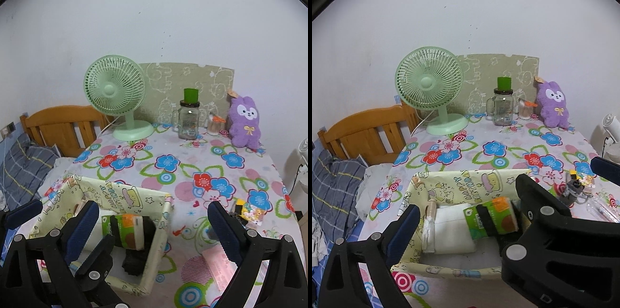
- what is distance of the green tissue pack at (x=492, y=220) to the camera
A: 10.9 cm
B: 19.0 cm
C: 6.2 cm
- B
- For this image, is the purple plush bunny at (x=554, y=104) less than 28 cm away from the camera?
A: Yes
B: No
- B
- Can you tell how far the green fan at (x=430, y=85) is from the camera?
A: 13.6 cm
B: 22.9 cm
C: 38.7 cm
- C
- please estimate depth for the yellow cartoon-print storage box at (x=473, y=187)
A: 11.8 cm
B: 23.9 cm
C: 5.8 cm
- B
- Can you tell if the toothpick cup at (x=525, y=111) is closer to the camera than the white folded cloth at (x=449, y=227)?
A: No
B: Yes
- A
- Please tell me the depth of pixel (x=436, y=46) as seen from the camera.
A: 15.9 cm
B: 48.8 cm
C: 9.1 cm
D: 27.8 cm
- B
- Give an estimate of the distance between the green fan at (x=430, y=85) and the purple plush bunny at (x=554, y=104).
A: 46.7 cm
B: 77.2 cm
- A
